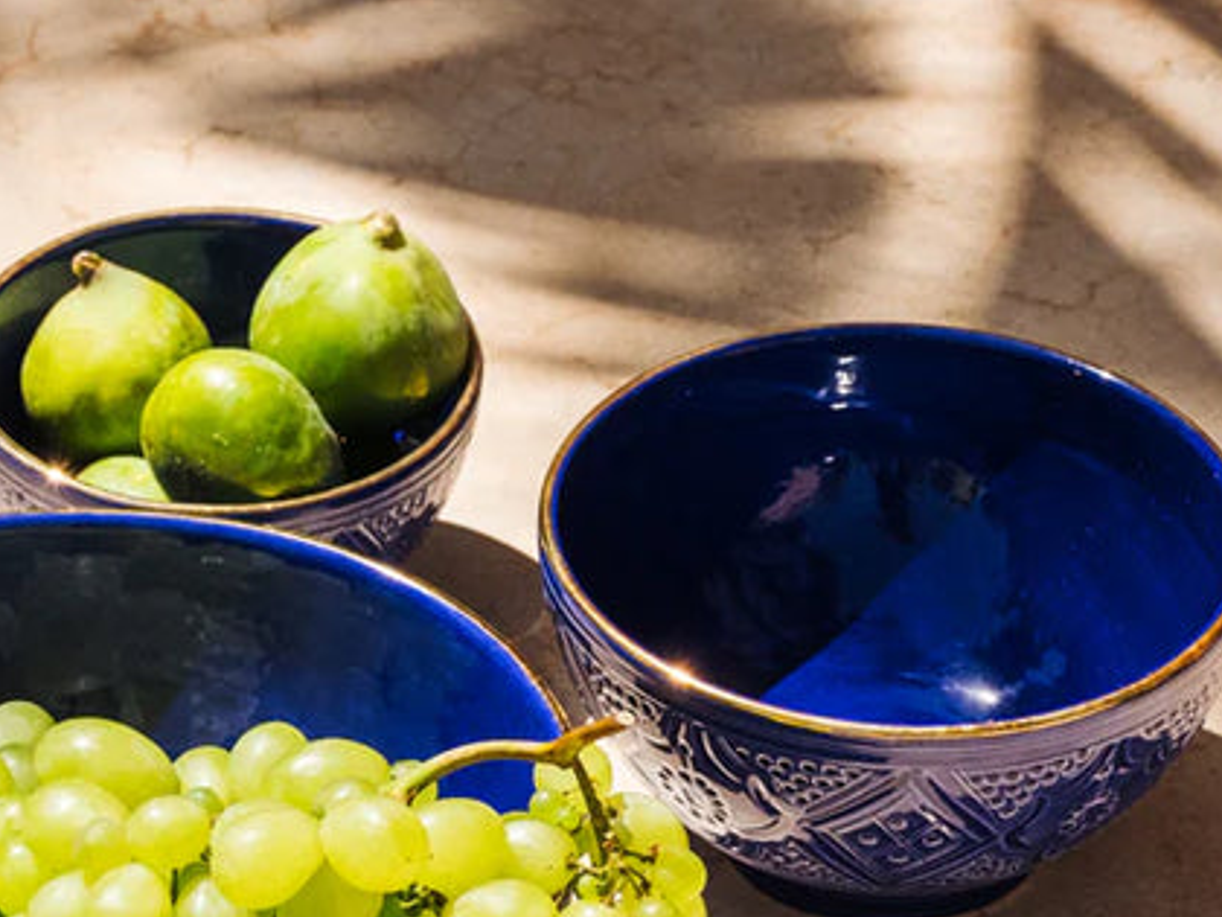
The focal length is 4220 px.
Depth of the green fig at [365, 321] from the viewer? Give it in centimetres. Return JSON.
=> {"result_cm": 97.6}
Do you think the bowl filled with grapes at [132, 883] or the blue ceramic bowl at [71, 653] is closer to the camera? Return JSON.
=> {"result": "bowl filled with grapes"}
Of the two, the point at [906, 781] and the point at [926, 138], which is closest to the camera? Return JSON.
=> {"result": "point at [906, 781]"}
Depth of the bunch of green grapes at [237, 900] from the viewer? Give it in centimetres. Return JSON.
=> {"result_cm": 79.7}
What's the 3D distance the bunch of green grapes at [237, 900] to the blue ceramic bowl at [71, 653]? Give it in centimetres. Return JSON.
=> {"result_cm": 14.0}
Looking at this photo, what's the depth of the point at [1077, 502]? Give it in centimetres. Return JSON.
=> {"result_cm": 100.4}
